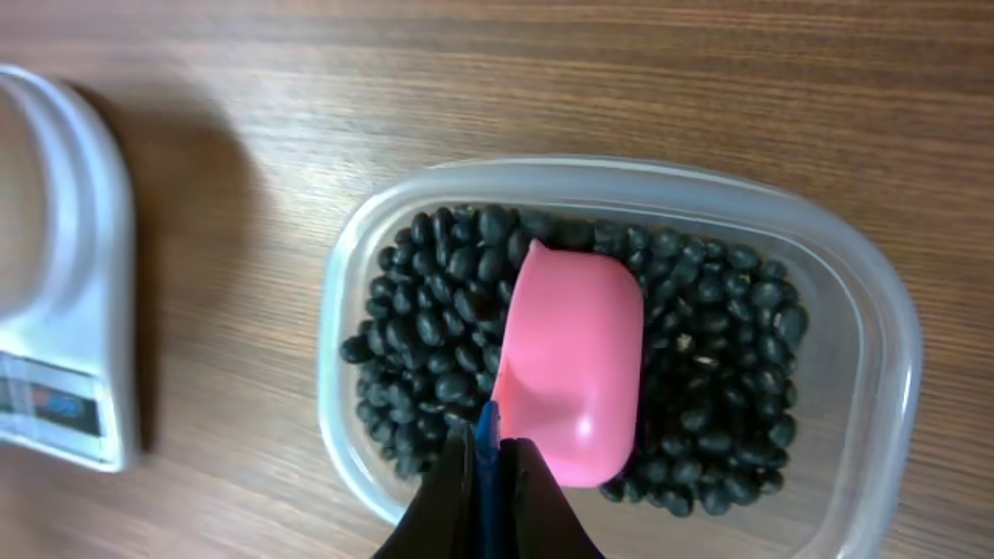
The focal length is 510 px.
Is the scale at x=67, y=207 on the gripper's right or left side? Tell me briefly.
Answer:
Left for the scale.
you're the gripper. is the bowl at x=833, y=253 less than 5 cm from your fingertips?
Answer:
No
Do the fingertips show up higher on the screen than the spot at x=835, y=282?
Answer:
No.
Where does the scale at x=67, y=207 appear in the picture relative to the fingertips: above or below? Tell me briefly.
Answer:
In the picture, the scale at x=67, y=207 is above the fingertips.
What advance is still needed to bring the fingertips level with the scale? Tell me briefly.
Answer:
Roughly 16.5 cm.
